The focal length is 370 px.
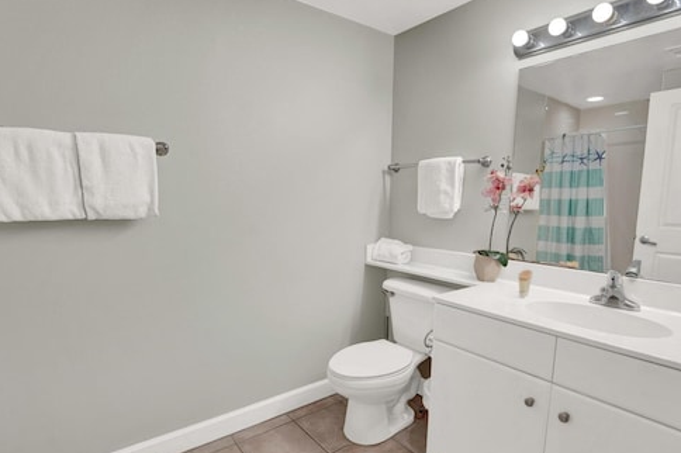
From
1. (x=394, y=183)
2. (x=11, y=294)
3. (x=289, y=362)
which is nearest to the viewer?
(x=11, y=294)

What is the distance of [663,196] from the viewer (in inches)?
54.7

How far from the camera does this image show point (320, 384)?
2.19 metres

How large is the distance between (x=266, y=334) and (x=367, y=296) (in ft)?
2.48

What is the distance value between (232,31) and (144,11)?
0.38m

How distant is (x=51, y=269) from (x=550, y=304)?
78.6 inches

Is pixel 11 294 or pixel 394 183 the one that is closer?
pixel 11 294

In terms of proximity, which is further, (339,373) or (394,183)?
(394,183)

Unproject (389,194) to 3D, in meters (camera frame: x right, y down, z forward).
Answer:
(0.32, -0.20, 2.48)

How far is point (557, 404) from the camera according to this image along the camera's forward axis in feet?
3.78

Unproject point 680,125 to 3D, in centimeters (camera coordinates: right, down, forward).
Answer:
(122, -36, 136)

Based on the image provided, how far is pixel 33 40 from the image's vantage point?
134 centimetres

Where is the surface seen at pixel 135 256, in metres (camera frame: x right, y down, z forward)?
(-0.89, 0.14, 1.57)

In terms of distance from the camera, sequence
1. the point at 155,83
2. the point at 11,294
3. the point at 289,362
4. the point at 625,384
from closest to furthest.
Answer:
the point at 625,384 < the point at 11,294 < the point at 155,83 < the point at 289,362

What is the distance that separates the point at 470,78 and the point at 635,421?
1.68m

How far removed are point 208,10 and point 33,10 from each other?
0.66 meters

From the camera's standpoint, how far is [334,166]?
2.17 meters

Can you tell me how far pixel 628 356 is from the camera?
101cm

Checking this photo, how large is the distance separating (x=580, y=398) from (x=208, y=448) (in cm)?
164

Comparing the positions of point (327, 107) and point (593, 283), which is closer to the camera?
point (593, 283)

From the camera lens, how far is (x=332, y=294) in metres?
2.24

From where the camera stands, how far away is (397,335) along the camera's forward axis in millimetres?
2121

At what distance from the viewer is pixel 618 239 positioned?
150cm
